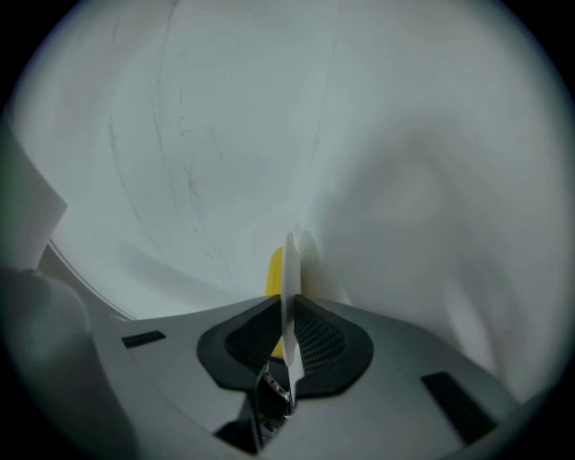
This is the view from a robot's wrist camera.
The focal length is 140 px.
Would you say pixel x=224, y=263 sits under 100 mm away from the camera? Answer in JSON.
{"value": false}
Would you say pixel x=269, y=161 sits under 400 mm away from the camera? Answer in JSON.
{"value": true}
Would you say pixel x=204, y=135 sits under 64 mm away from the camera? Answer in JSON.
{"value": false}
Would you say pixel x=226, y=124 sits under 200 mm away from the camera? Answer in JSON.
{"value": true}
